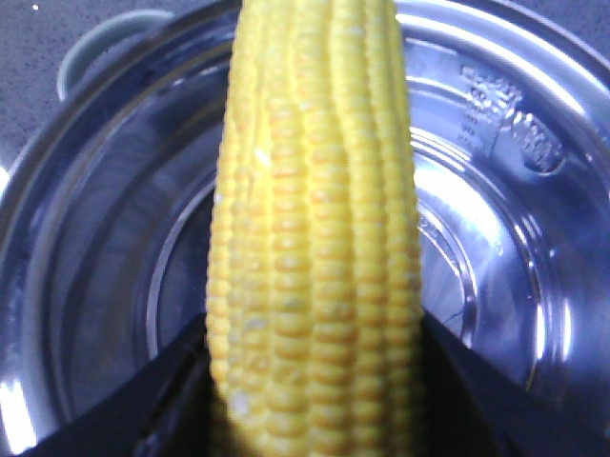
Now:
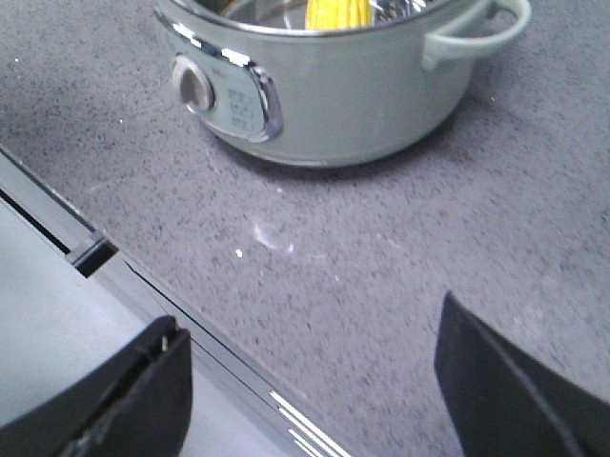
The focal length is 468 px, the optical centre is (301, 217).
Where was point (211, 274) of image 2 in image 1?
out of view
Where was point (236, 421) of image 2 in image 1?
out of view
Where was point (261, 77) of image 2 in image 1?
out of view
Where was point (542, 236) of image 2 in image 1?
out of view
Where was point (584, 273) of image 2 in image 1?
out of view
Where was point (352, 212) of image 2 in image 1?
out of view
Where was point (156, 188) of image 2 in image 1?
out of view
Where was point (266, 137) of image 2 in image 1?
out of view
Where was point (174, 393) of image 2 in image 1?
on the gripper
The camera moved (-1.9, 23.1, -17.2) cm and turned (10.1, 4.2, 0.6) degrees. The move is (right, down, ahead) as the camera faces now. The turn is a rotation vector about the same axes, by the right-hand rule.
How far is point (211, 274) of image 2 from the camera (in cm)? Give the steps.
Same point in image 1: out of view, so can't triangulate
Estimated depth: about 33.3 cm
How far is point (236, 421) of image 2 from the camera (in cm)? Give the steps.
Same point in image 1: out of view, so can't triangulate
Estimated depth: about 107.0 cm
